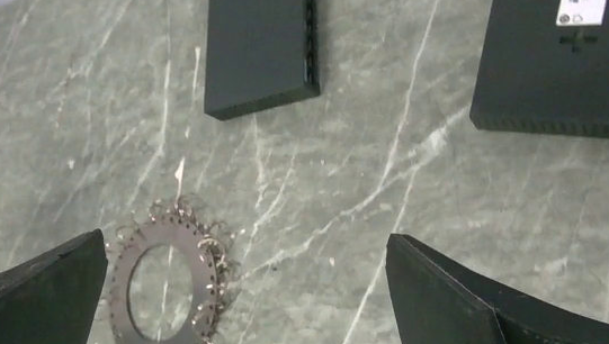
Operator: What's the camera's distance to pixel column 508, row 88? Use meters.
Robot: Depth: 0.29 m.
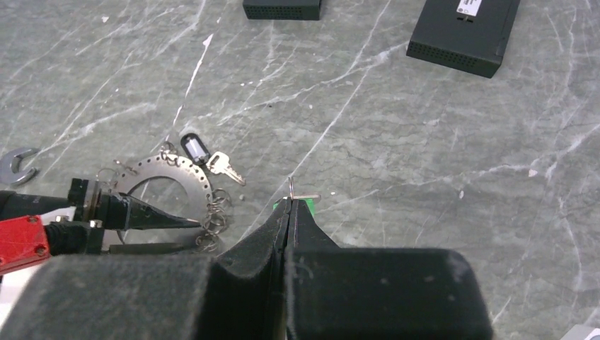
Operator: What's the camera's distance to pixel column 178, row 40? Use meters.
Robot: Depth: 0.42 m.
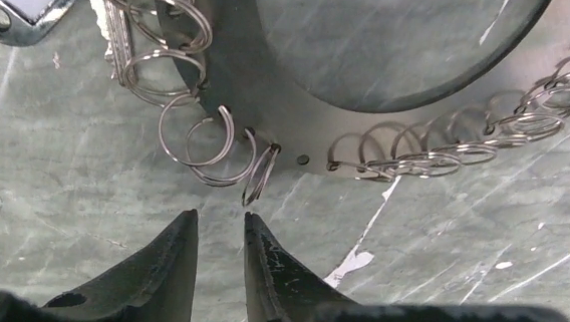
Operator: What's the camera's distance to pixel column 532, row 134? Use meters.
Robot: Depth: 0.17 m.
